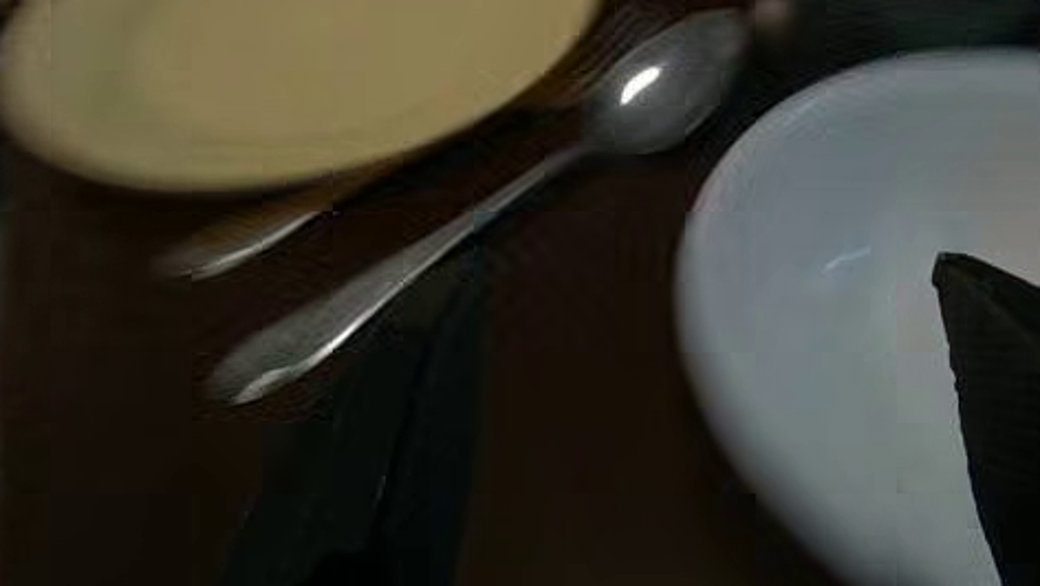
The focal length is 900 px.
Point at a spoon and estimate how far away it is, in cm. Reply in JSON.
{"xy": [670, 82], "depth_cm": 31.4}
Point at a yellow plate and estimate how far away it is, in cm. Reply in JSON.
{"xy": [181, 76], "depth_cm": 33.7}
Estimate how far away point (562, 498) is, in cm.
22.0
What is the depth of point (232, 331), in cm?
25.8
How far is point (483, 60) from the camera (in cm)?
33.9
